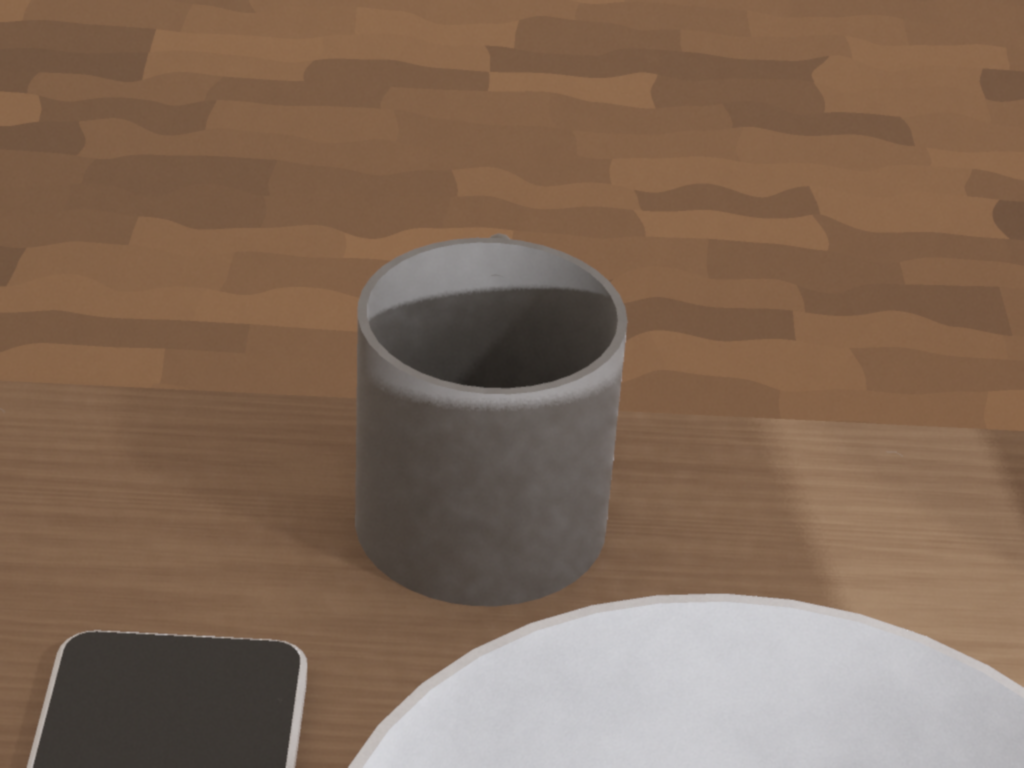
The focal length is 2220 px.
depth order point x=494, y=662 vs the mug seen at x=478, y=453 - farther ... mug seen at x=478, y=453
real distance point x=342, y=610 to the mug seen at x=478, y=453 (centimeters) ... 8
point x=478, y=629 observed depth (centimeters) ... 72
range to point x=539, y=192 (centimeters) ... 215
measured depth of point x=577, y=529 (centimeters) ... 73
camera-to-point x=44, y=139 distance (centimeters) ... 218
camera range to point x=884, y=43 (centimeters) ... 243
